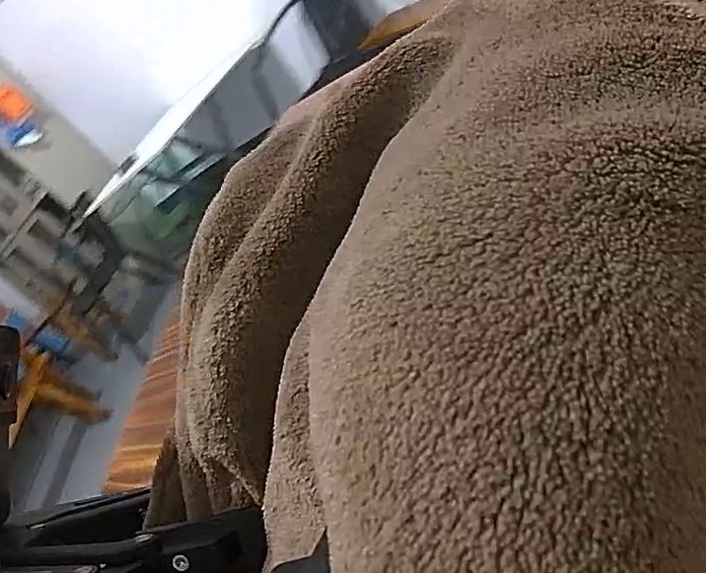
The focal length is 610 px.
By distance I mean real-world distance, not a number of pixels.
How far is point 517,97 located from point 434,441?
6.7 centimetres

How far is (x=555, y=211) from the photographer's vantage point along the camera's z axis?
0.087 meters

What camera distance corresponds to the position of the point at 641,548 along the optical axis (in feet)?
0.203

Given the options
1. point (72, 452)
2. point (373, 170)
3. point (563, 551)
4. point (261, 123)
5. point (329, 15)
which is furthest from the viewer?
point (72, 452)

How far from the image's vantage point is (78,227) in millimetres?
3046

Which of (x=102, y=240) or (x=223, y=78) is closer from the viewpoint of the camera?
(x=223, y=78)

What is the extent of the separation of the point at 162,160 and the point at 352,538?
2.974 meters

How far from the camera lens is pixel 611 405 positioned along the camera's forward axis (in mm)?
70

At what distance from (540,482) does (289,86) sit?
2.722 m

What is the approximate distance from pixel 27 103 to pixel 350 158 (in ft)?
11.888

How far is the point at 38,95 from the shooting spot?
10.448 feet

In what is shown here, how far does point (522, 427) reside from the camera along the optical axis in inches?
2.83

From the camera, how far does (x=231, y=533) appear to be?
17.4cm

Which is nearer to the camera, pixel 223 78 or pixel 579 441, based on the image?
pixel 579 441

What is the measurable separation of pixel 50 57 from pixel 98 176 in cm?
79.0

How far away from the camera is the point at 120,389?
296.3 cm

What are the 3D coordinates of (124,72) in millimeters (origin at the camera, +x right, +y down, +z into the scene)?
(-1244, -1118, 2912)

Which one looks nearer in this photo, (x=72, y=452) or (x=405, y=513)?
(x=405, y=513)

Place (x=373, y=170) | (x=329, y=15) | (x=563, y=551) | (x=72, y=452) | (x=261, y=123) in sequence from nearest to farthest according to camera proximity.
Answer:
(x=563, y=551), (x=373, y=170), (x=329, y=15), (x=261, y=123), (x=72, y=452)

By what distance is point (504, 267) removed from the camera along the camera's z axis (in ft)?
0.278

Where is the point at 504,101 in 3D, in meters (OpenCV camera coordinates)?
(0.027, -0.036, 0.109)

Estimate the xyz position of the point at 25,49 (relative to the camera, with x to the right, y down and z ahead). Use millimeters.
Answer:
(-1943, -1354, 2934)
